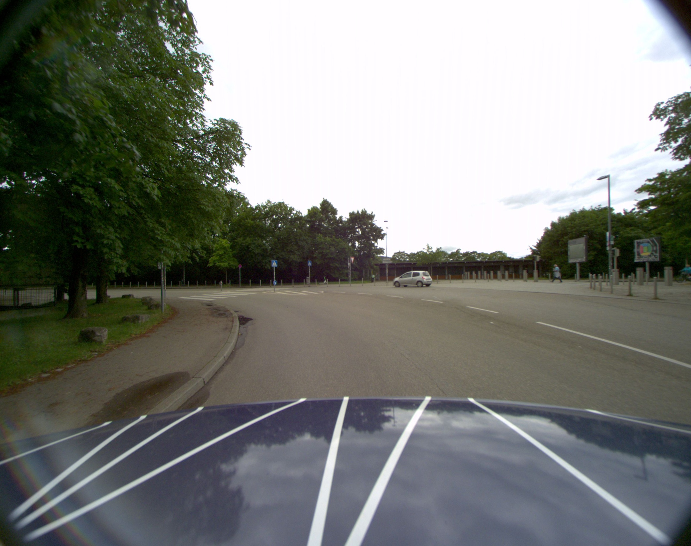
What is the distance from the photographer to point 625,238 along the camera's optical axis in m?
32.6

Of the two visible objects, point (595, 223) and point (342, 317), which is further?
point (595, 223)

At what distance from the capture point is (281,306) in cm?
1356

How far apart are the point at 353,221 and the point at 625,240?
3813 cm

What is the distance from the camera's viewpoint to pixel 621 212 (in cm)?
3604

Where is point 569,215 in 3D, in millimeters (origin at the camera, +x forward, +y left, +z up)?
(37081, -34025, 9249)

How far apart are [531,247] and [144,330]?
55273 millimetres

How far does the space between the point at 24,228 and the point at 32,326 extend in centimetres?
393

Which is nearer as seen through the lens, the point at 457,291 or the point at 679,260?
the point at 457,291

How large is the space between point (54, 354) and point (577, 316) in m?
13.1

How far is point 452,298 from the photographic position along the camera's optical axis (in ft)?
41.4

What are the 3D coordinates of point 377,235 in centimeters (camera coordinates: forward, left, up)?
(4225, -533, 705)

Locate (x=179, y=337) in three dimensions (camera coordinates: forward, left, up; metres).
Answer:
(6.71, 4.63, -1.69)

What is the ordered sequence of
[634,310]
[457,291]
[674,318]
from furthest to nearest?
[457,291], [634,310], [674,318]

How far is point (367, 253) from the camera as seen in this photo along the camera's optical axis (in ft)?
139

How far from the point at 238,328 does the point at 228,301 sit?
1046 centimetres

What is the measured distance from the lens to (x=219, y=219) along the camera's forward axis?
404 inches

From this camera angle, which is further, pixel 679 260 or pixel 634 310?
pixel 679 260

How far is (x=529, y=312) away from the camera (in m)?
8.23

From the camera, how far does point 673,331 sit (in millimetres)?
5509

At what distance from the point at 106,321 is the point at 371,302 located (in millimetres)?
10478

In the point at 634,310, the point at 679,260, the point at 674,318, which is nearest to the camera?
the point at 674,318

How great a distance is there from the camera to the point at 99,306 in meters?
13.5
